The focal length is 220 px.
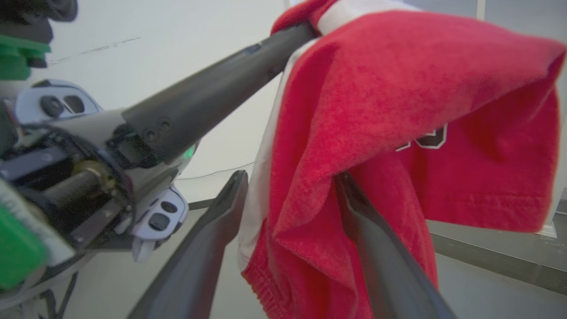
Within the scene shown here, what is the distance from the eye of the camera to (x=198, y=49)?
0.833 metres

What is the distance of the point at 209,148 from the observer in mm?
1013

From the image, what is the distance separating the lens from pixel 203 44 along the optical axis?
828mm

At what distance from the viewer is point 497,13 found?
61.8 cm

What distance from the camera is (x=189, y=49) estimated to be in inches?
32.65

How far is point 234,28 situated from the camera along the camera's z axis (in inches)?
32.29

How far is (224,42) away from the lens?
836 millimetres

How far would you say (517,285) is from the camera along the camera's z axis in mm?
505

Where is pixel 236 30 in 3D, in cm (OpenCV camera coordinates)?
(-18.0, -49.5, 82.3)

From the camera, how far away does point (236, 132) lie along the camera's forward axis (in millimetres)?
999
